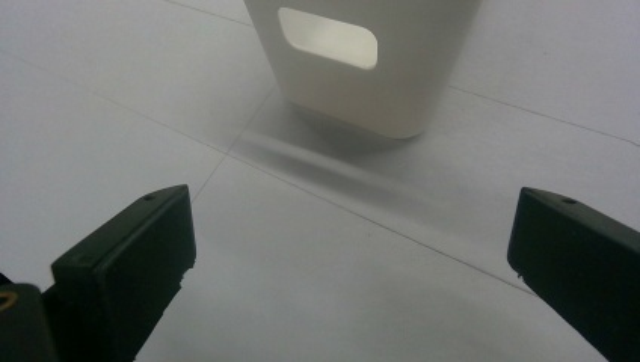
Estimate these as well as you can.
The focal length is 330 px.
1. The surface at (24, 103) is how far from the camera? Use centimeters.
around 22.0 cm
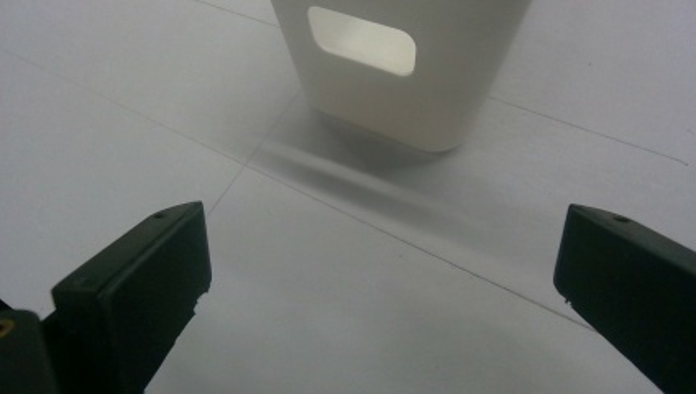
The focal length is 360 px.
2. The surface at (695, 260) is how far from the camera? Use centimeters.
around 6.4 cm
